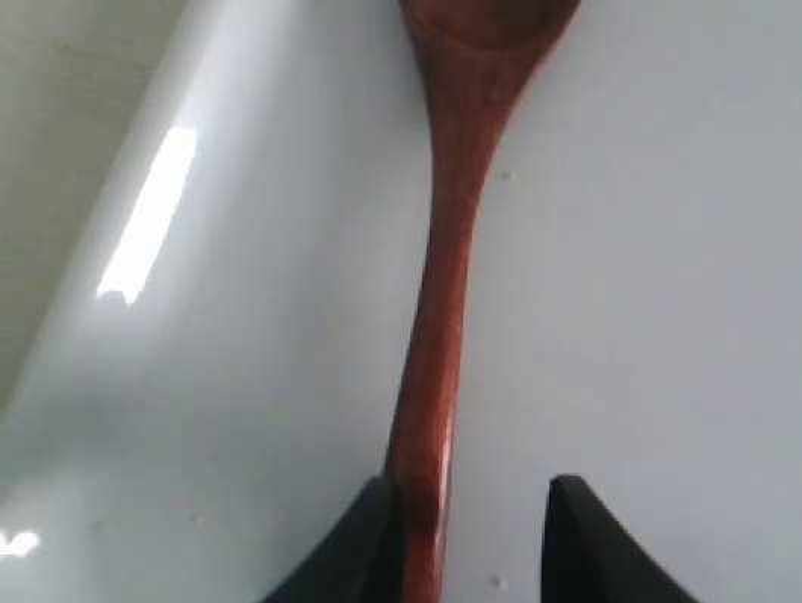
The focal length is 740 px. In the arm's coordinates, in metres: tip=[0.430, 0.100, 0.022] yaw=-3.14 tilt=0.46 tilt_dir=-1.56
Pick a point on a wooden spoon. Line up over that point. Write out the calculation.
Wooden spoon: pixel (478, 49)
Spot straight below the gripper: (474, 505)
Error right in the picture ≈ -0.002 m
Error up in the picture ≈ 0.089 m
Picture right, in the arm's axes = (cos(yaw), sin(yaw)) = (cos(-3.14), sin(-3.14)) = (-1.000, -0.002)
Picture up, in the arm's axes = (-sin(yaw), cos(yaw)) = (0.002, -1.000)
Move = error right * picture right + error up * picture up = -0.002 * (-1.000, -0.002) + 0.089 * (0.002, -1.000) = (0.002, -0.089) m
New position = tip + move = (0.430, 0.100) + (0.002, -0.089) = (0.432, 0.011) m
Length of the move = sqrt(0.002^2 + (-0.089)^2) = 0.089 m
Lined up already (within 0.02 m)? 0.089 >= 0.02, so no
